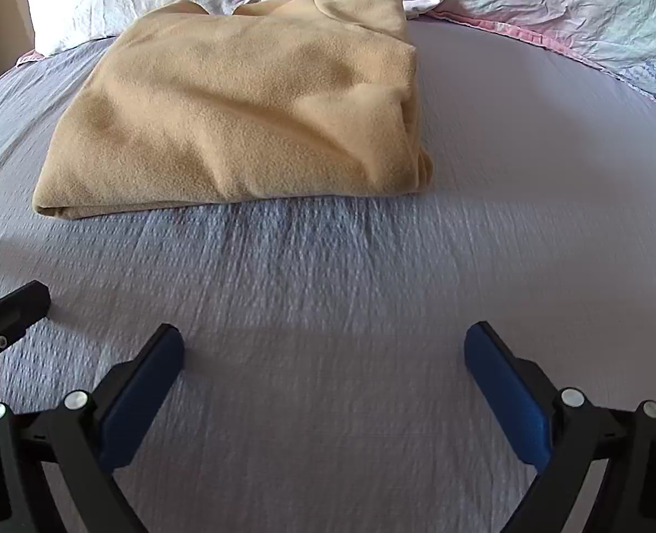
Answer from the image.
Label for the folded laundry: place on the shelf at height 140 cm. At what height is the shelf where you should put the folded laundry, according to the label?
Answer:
The label says the shelf is at a height of 140 cm.
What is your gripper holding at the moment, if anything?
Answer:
My gripper isn't holding anything; its jaws are open and empty.
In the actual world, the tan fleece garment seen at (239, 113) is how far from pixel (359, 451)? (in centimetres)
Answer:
about 12.5 centimeters
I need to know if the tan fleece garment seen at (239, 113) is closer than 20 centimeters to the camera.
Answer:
yes
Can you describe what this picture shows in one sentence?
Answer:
A folded tan fleece item lies on a grey-lilac sheet, with patterned fabric behind it and black gripper jaws with blue pads in the foreground.
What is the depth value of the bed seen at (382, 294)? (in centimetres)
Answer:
about 12.1 centimeters
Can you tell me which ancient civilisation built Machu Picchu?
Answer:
Machu Picchu was built by the Inca civilisation.
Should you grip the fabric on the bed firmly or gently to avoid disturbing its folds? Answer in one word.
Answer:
Gently
